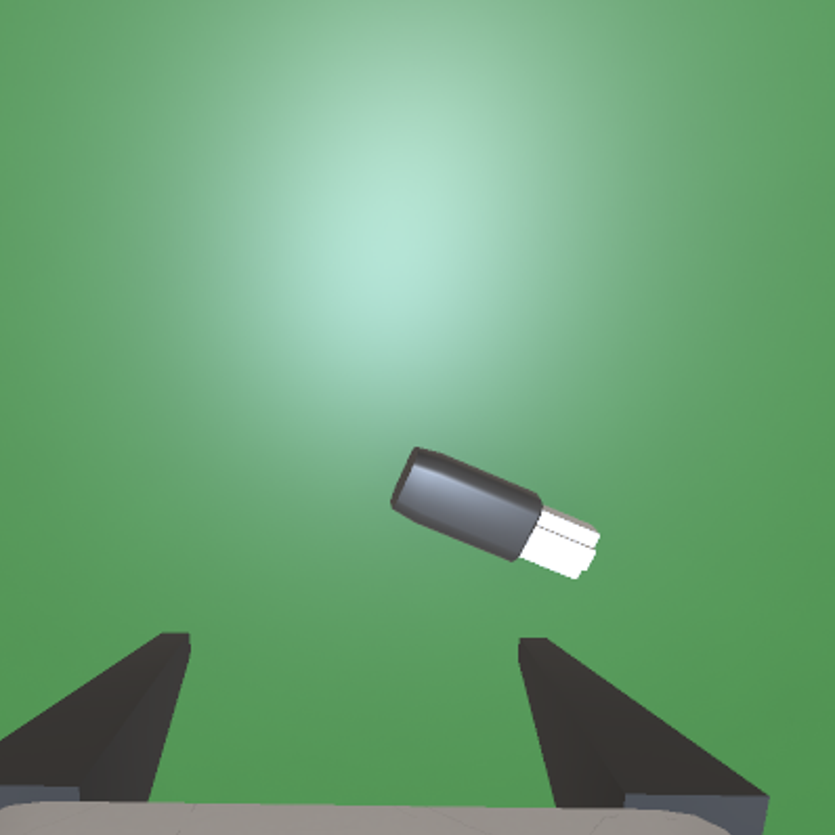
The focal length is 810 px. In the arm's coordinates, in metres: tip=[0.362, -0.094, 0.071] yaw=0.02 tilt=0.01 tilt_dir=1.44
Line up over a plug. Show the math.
Plug: pixel (491, 512)
Going straight down, the gripper lands at: (355, 571)
Error right in the image ~ 0.029 m
Error up in the image ~ 0.019 m
Image right, in the arm's axes = (cos(yaw), sin(yaw)) = (cos(0.02), sin(0.02)) = (1.000, 0.020)
Image up, in the arm's axes = (-sin(yaw), cos(yaw)) = (-0.020, 1.000)
Move = error right * image right + error up * image up = 0.029 * (1.000, 0.020) + 0.019 * (-0.020, 1.000) = (0.029, 0.020) m
Goal = tip + move = (0.362, -0.094) + (0.029, 0.020) = (0.391, -0.074) m
Distance to move = sqrt(0.029**2 + 0.020**2) = 0.035 m
Lined up before moving (within 0.02 m)? 0.035 >= 0.02, so no
